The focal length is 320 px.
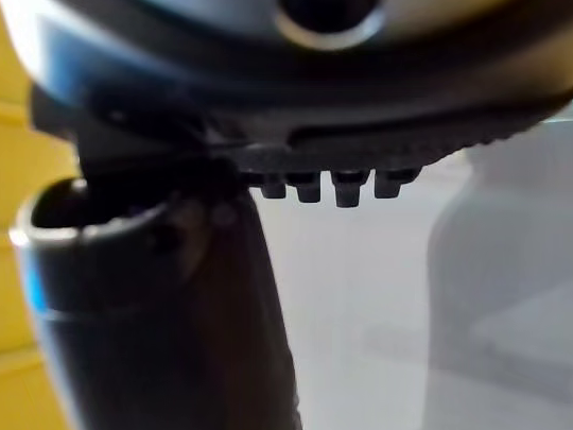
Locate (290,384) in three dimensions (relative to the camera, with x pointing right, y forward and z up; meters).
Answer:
(0.001, 0.082, -0.044)

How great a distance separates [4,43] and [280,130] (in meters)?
0.187

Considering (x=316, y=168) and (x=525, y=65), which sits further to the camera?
(x=316, y=168)

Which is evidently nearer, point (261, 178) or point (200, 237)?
point (200, 237)

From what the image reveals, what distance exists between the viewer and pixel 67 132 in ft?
0.213

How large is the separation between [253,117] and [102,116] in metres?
0.029

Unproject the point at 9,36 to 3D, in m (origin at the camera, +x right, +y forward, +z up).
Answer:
(-0.140, 0.165, 0.090)

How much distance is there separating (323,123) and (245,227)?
1.05 inches

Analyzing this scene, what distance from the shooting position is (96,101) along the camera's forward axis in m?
0.062

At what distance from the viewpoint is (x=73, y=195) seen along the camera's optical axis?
62 millimetres

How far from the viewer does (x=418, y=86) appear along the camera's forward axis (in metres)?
0.060

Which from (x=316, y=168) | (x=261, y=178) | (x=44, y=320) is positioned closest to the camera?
(x=44, y=320)

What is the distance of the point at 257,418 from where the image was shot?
7.1 cm

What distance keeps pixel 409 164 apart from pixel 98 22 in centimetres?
7.2

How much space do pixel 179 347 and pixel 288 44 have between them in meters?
0.055

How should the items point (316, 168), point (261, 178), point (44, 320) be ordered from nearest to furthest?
point (44, 320), point (316, 168), point (261, 178)

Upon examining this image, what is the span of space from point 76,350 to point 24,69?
0.576 feet

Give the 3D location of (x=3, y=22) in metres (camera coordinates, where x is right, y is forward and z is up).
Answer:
(-0.141, 0.163, 0.096)

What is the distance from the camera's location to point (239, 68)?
5.7 centimetres

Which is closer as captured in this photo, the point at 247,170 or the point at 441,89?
the point at 441,89

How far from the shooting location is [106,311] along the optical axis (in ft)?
0.153

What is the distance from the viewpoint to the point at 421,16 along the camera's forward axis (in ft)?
0.183

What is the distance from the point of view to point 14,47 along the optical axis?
155 millimetres
